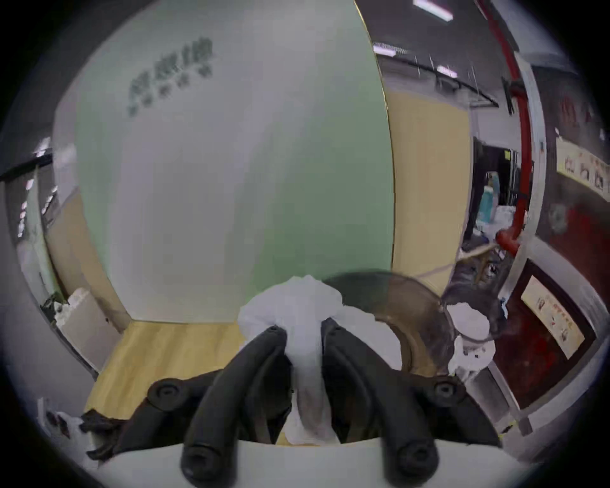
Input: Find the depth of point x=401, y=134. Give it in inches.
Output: Point x=401, y=134 sits about 15.3 inches away.
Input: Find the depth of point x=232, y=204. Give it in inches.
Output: That's 16.7 inches.
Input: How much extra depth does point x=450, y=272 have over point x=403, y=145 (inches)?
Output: 10.0 inches more distance.
